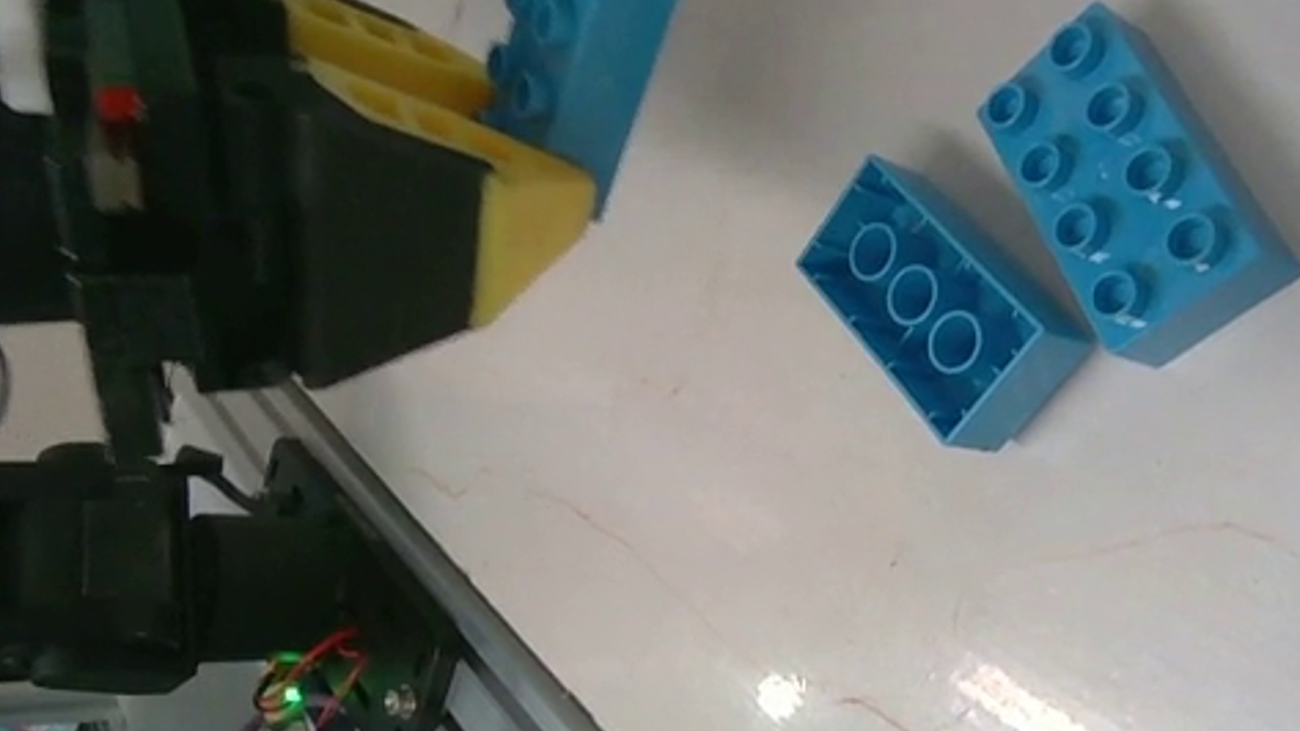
If someone looks at a mirrored copy of this photo, which side, right or left, should they search for the blue lego near (1166, 248)?
left
If you counted objects on each side of the photo's vertical midline, which side's count, right or left, would include the blue lego near (1166, 248)?
right
